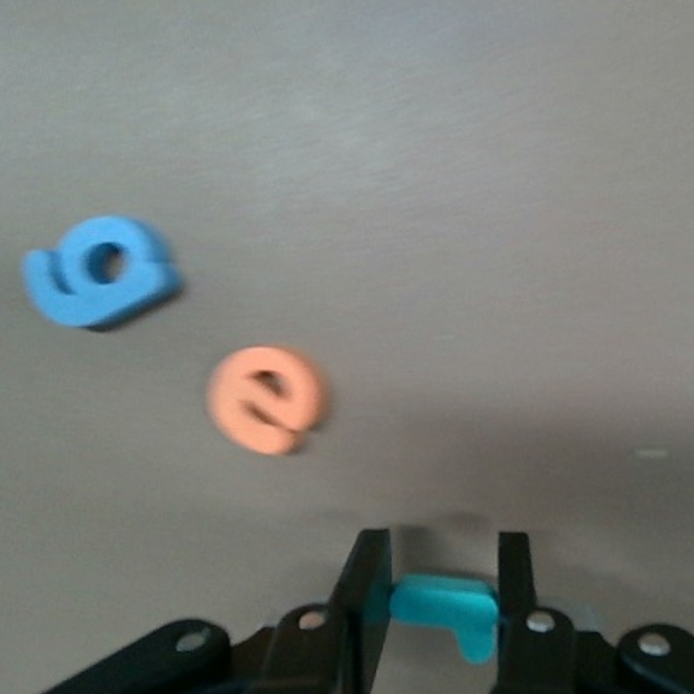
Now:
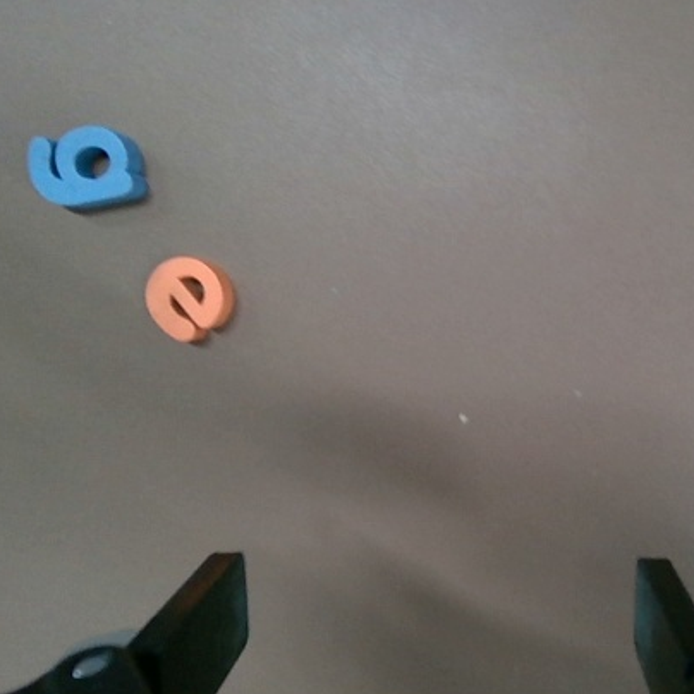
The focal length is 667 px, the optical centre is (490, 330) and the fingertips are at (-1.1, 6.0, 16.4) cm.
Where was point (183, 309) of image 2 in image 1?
[264, 413]
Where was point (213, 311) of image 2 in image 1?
[303, 406]
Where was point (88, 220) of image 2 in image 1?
[116, 336]
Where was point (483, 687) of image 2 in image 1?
out of view
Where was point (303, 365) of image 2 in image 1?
[431, 442]
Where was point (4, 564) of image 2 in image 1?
out of view
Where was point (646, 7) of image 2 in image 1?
out of view
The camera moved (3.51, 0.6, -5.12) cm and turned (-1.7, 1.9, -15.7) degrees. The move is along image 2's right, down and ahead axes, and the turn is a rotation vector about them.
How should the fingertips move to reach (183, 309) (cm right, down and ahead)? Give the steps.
In image 1: (264, 413)
Lens distortion: small
Without the rotation = (264, 413) rotated by (1.7, -1.9, 15.7) degrees = (228, 326)
Parallax in x = 228 - 183 = 45 px
Pixels from centre = 228 - 490 = -262 px
Depth = (focal length * move right - pixels from centre * move ahead) / parallax = (667 * 3.51 - (-262) * (-5.12)) / 45 = (2341.17 - 1341.44) / 45 = 999.73 / 45 = 22.2 cm
Right of the camera = (x - centre x) * depth / focal length = (183 - 490) * 22.2 / 667 = -10.2 cm
Down from the camera = (y - centre y) * depth / focal length = (309 - 330) * 22.2 / 667 = -0.7 cm
Offset = (right, down, depth) - fingertips = (-10.2, -0.7, 22.2) - (-1.1, 6.0, 16.4) = (-9.1, -6.7, 5.8) cm
Between the fingers? no
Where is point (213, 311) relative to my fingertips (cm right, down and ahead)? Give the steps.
In image 1: (303, 406)
Lens distortion: small
Without the rotation = (303, 406) rotated by (1.7, -1.9, 15.7) degrees = (268, 330)
Parallax in x = 268 - 213 = 55 px
Pixels from centre = 268 - 490 = -222 px
Depth = (focal length * move right - pixels from centre * move ahead) / parallax = (667 * 3.51 - (-222) * (-5.12)) / 55 = (2341.17 - 1136.64) / 55 = 1204.53 / 55 = 21.9 cm
Right of the camera = (x - centre x) * depth / focal length = (213 - 490) * 21.9 / 667 = -9.1 cm
Down from the camera = (y - centre y) * depth / focal length = (311 - 330) * 21.9 / 667 = -0.6 cm
Offset = (right, down, depth) - fingertips = (-9.1, -0.6, 21.9) - (-1.1, 6.0, 16.4) = (-8.0, -6.6, 5.5) cm
Between the fingers? no
